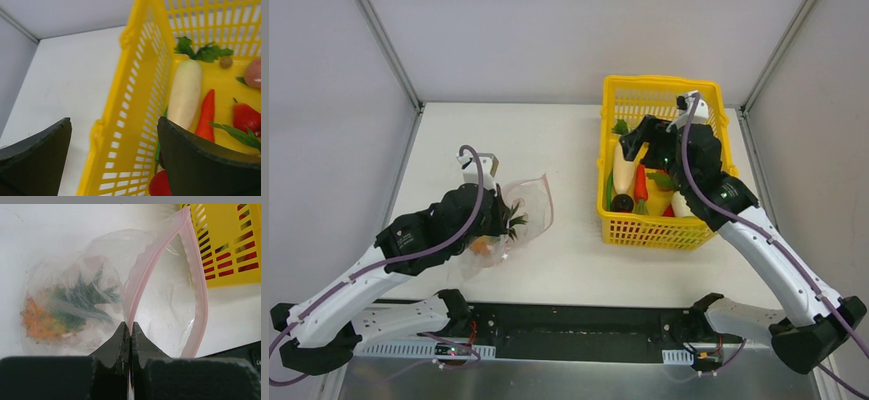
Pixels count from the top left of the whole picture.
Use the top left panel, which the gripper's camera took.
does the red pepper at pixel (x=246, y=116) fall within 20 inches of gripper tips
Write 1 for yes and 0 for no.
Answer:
1
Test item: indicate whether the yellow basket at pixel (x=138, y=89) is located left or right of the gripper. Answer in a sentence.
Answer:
Relative to the end effector, the yellow basket at pixel (x=138, y=89) falls on the right.
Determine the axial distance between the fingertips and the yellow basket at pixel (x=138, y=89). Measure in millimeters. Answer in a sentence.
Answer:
Depth-wise, along the approach, the yellow basket at pixel (x=138, y=89) lies in front of the fingers by 138 millimeters.
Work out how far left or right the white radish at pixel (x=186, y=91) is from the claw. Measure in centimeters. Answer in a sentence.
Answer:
The lateral shift required before the jaws line up with the white radish at pixel (x=186, y=91) is 15.9 centimeters right.
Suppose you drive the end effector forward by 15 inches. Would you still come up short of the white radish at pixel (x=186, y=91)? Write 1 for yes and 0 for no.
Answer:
0
